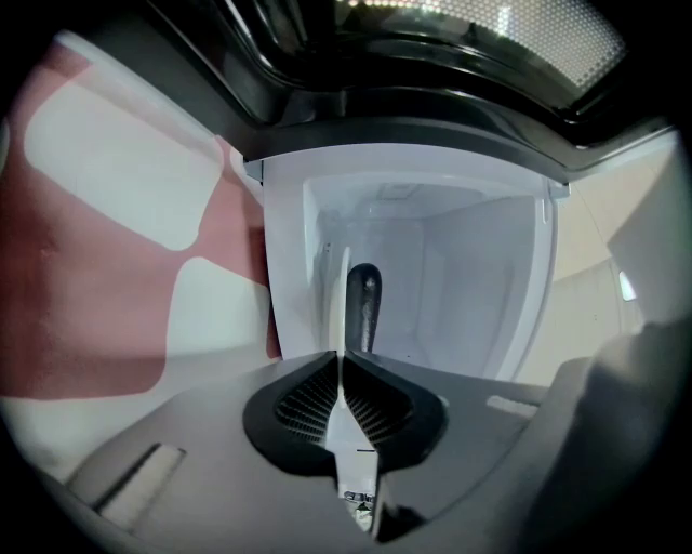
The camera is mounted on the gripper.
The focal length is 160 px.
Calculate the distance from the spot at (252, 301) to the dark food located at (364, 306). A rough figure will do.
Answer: around 0.10 m
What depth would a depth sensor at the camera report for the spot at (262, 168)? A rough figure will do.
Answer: around 0.09 m
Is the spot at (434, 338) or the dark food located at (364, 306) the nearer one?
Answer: the dark food located at (364, 306)
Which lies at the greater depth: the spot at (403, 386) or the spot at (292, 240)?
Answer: the spot at (292, 240)
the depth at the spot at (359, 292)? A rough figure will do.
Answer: around 0.16 m
